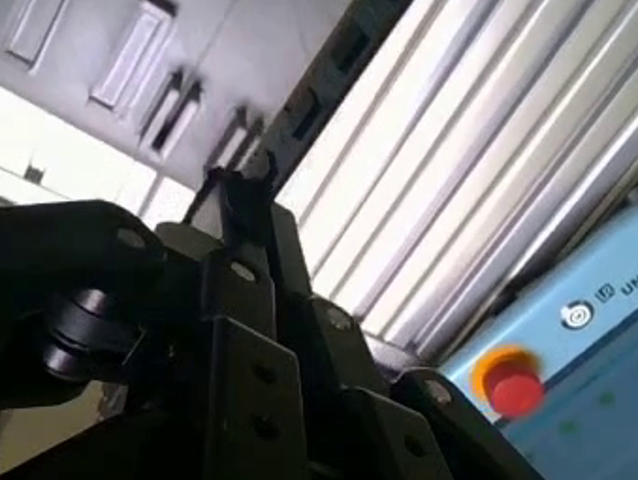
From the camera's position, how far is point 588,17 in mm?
371

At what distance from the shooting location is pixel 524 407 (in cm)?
40.1

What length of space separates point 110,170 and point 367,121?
0.440ft

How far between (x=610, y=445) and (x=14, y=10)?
403mm

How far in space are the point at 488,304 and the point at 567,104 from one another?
0.119 metres

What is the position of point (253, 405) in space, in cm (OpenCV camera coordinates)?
(-0.8, 1.9, 8.4)

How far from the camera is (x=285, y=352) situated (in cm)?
9.9

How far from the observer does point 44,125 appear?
362 mm

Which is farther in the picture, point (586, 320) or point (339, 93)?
point (586, 320)

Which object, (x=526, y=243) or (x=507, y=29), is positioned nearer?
(x=507, y=29)

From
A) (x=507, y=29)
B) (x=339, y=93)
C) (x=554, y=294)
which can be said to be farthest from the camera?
(x=554, y=294)

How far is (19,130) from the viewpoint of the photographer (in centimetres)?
36.1

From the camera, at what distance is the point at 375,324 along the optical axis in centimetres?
43.9

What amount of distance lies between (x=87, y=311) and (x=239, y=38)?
267mm

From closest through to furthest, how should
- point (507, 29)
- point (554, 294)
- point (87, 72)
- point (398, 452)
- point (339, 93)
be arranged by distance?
1. point (398, 452)
2. point (339, 93)
3. point (87, 72)
4. point (507, 29)
5. point (554, 294)

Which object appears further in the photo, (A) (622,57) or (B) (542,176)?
(B) (542,176)

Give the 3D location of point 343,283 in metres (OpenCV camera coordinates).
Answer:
(0.013, 0.025, 0.425)

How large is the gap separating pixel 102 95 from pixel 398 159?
153mm

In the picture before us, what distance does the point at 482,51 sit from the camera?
373 mm

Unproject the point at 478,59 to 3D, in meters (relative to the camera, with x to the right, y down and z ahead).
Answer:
(0.076, -0.087, 0.375)

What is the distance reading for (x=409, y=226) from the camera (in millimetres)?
412

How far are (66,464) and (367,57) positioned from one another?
0.351ft

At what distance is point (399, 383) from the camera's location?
0.116 meters
